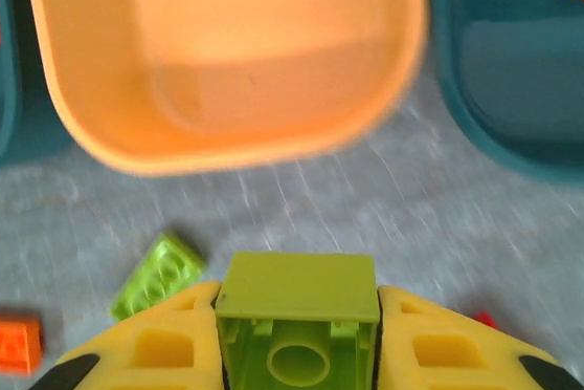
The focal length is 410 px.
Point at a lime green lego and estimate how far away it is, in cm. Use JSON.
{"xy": [298, 315], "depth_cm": 7.8}
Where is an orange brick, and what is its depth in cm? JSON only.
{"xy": [3, 346], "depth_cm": 26.7}
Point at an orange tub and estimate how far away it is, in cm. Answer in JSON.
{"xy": [217, 37], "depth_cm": 22.8}
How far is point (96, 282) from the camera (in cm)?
26.2
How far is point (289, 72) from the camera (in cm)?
22.1
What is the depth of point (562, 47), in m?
0.193
